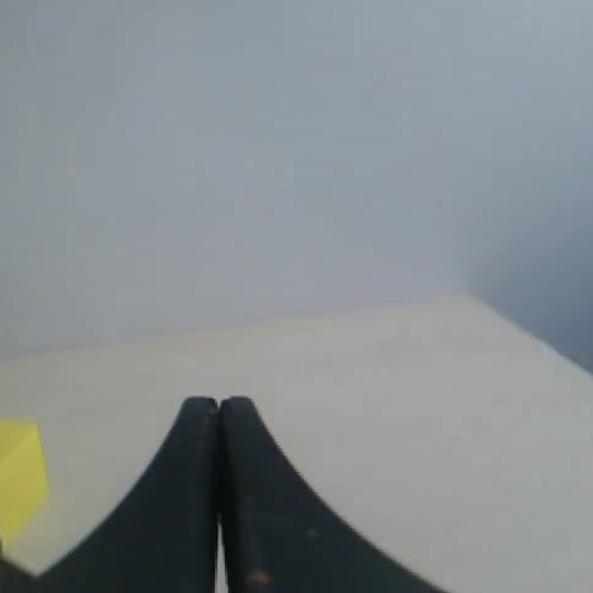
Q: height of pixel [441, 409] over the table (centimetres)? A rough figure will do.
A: Roughly 0cm
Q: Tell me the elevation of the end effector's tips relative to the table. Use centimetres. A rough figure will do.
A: Roughly 24cm
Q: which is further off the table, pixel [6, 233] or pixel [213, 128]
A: Pixel [213, 128]
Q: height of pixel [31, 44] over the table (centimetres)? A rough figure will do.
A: Roughly 33cm
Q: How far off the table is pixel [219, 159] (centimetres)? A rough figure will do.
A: Roughly 20cm
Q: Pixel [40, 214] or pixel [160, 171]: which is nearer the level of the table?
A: Pixel [40, 214]
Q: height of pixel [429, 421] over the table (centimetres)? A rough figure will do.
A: Roughly 0cm
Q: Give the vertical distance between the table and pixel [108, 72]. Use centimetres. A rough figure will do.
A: Roughly 30cm
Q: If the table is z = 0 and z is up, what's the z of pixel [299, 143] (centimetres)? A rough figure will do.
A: Roughly 21cm
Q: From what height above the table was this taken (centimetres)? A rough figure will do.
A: Roughly 31cm
